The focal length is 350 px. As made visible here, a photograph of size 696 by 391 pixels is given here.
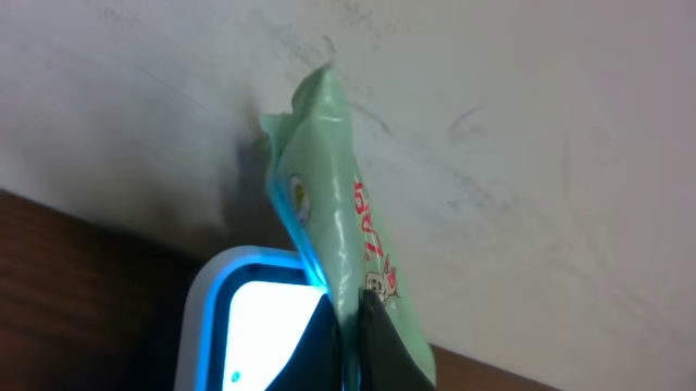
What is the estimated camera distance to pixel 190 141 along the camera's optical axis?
156 mm

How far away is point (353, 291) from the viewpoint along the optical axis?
0.08 meters

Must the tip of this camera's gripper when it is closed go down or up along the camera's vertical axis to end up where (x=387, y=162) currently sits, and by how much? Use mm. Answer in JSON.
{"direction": "up", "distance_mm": 50}

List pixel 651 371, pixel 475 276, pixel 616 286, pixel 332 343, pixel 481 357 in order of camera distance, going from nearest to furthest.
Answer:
1. pixel 332 343
2. pixel 475 276
3. pixel 616 286
4. pixel 481 357
5. pixel 651 371

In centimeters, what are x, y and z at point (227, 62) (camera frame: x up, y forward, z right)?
(5.0, 13.2, -4.4)

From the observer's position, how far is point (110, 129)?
150mm

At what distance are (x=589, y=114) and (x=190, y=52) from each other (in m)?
0.17

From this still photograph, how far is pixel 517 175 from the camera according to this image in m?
0.18

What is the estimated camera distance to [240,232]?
201 mm

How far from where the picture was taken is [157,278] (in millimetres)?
195

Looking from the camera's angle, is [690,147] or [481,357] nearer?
[690,147]

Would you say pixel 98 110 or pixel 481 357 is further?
pixel 481 357

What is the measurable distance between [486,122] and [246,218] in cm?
13.1

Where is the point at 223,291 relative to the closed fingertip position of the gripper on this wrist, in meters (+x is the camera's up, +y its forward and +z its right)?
(0.002, 0.022, -0.040)

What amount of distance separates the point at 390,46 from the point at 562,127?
0.09 metres

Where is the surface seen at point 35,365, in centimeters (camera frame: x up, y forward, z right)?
(-6.9, 14.2, -12.5)

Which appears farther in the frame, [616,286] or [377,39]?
[616,286]

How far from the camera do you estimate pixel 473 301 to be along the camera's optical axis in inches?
10.99

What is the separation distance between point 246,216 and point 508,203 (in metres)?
0.15

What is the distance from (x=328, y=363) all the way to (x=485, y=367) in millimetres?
389

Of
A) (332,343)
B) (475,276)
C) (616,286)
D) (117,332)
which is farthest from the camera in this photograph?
(616,286)

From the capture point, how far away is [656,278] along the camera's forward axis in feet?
0.90

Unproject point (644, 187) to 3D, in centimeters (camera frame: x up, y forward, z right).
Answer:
(0.4, 19.8, 17.0)

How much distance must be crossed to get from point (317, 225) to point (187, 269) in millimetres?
159

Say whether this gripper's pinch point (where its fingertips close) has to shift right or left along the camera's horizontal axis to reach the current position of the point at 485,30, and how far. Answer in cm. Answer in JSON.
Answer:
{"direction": "right", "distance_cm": 5.2}

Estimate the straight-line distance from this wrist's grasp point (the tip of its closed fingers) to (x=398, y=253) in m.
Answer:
0.14

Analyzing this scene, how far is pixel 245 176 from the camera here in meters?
0.17
